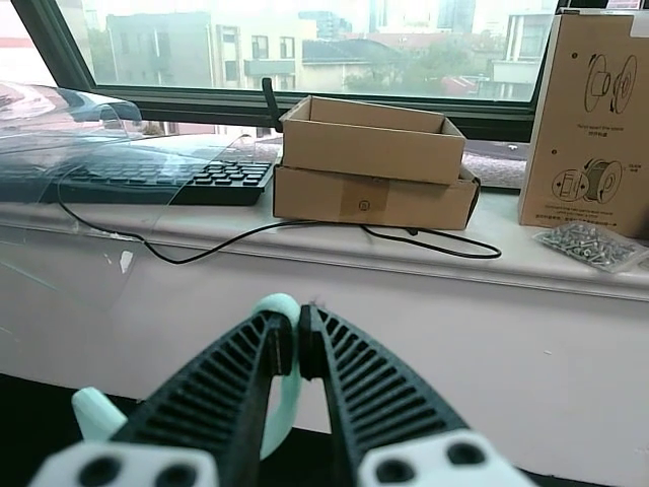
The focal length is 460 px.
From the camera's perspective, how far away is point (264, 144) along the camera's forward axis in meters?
0.527

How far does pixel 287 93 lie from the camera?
2.191 ft

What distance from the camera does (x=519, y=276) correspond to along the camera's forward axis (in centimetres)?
34.8

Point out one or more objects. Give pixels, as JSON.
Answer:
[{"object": "strap", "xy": [276, 307]}]

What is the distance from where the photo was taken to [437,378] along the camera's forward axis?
0.429 m

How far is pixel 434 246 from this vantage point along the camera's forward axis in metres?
0.363

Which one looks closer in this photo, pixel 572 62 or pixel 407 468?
pixel 407 468

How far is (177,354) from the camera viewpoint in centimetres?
46.6

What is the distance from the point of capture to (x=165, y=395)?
96 millimetres

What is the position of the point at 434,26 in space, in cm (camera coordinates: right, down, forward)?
(14.4, -26.6, 58.4)

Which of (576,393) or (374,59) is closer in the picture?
(576,393)

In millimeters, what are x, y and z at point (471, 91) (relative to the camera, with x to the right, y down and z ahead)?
(204, -198, 628)

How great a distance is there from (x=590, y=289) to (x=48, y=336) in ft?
1.669

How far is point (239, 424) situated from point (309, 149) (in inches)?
10.82

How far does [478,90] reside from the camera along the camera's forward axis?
62.5 centimetres

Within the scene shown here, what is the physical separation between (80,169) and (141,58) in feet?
1.016

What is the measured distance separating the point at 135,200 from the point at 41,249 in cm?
10.5

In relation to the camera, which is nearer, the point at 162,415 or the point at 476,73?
the point at 162,415
